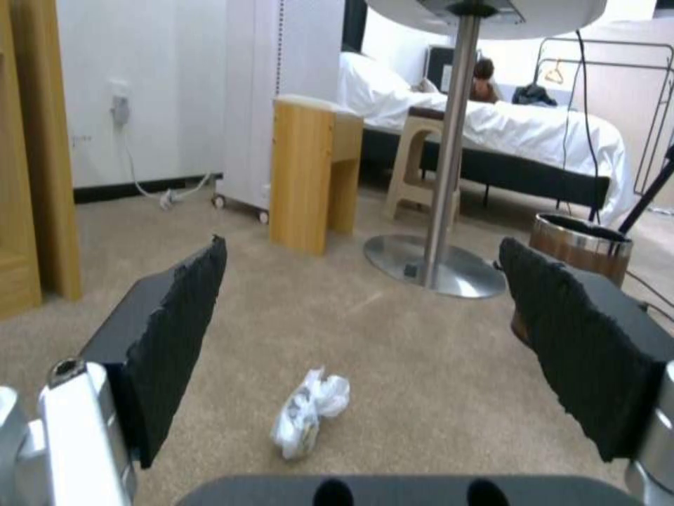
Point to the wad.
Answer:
(309, 411)

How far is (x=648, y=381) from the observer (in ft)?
0.242

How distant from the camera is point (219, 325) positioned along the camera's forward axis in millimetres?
799

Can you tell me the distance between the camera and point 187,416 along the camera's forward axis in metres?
0.570

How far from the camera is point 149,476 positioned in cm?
47.6

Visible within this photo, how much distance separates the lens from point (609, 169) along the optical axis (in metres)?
1.773

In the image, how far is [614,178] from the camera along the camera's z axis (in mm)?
1759

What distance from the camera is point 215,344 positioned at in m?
0.736

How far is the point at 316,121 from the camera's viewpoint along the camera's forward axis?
1165 millimetres
